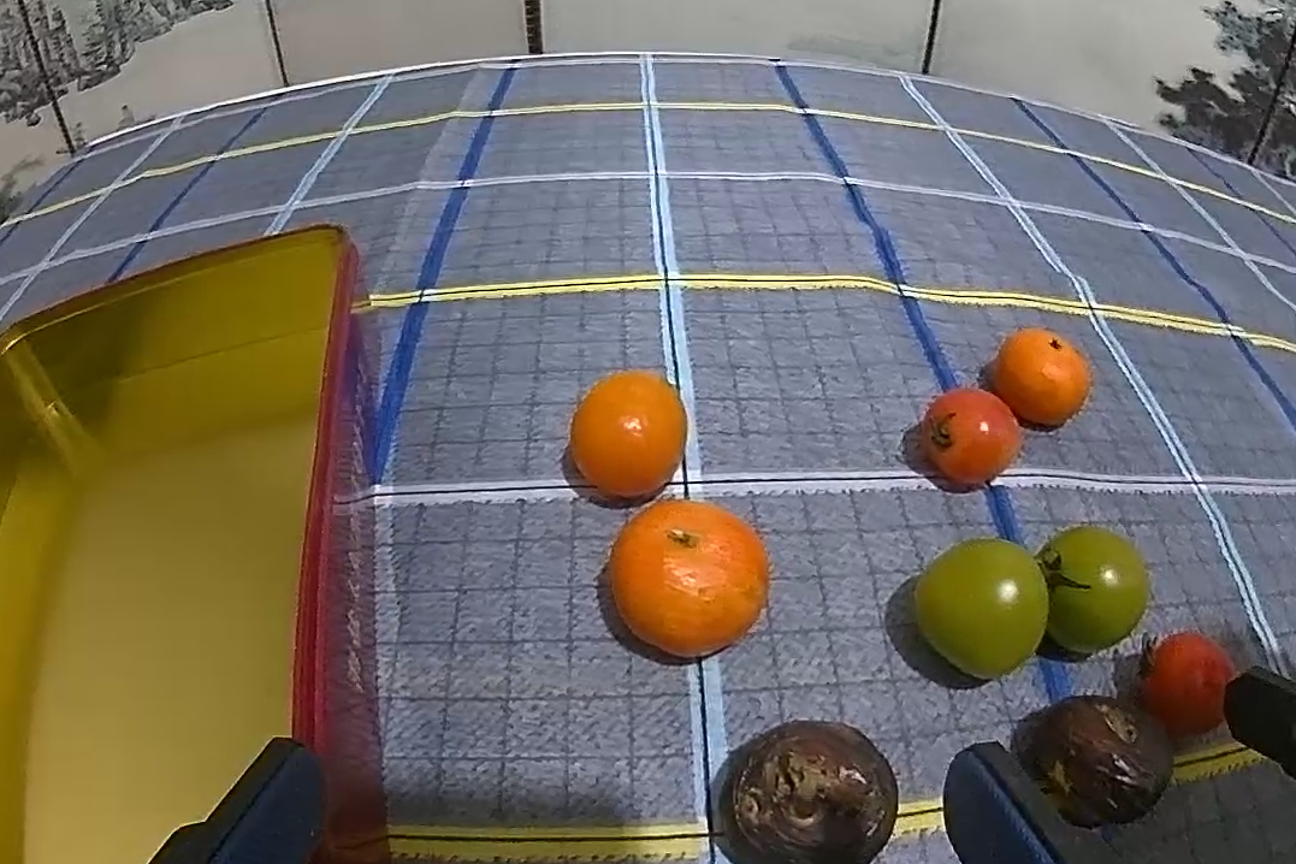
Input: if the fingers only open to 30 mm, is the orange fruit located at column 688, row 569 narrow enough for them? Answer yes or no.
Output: no
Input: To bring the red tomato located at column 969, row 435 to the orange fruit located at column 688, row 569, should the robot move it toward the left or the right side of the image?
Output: left
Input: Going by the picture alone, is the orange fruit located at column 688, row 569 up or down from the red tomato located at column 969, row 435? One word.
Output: down
